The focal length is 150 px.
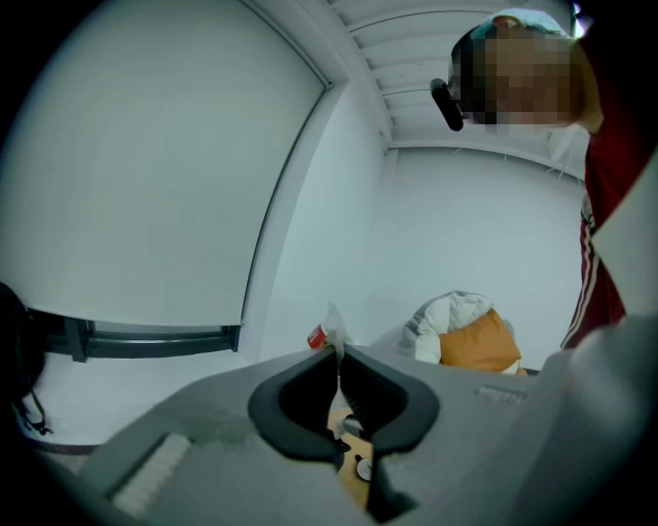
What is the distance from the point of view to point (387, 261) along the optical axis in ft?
4.860

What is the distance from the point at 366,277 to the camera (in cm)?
154.6

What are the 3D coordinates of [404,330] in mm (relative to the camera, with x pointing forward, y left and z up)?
(931, -486, -436)

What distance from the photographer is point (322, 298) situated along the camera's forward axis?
109.6 centimetres

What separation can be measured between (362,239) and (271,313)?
1.054 m

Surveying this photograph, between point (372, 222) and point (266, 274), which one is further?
point (372, 222)

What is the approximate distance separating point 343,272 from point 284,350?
2.403 feet

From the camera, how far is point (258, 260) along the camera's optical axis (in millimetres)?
836

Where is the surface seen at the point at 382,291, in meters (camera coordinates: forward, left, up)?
(1.449, -0.501, -0.257)

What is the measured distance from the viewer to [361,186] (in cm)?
125.6

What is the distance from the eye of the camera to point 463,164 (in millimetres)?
1203

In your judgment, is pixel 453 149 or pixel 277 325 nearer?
pixel 277 325

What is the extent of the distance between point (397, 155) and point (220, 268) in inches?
82.83

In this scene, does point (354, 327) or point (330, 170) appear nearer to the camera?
point (330, 170)

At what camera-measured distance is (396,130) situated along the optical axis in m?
1.446

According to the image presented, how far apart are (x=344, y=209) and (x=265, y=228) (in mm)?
586

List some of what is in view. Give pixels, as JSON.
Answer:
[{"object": "tea bag", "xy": [329, 330]}]

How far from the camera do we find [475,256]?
1.096m
